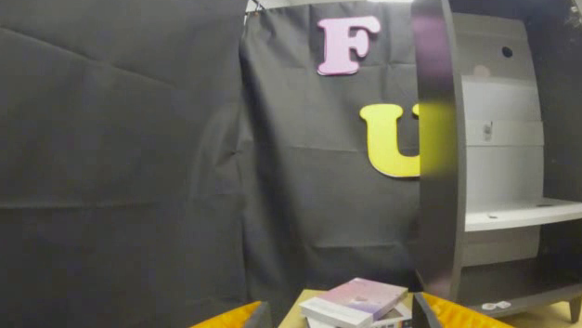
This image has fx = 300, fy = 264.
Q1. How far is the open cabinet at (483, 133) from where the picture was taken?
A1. ~665 mm.

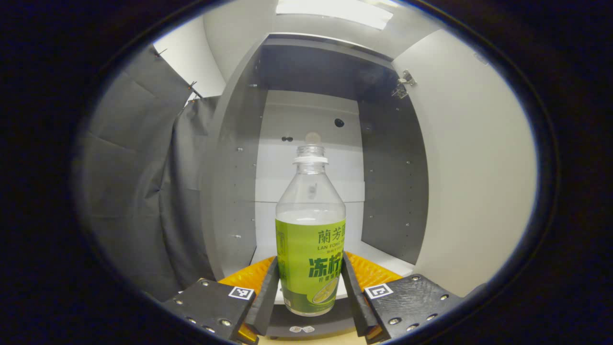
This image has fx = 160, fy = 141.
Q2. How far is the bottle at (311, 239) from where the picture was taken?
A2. ~96 mm.

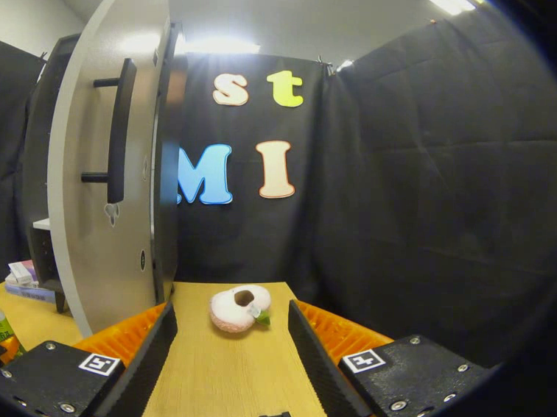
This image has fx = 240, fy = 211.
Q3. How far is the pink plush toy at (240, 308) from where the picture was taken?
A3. ~585 mm.

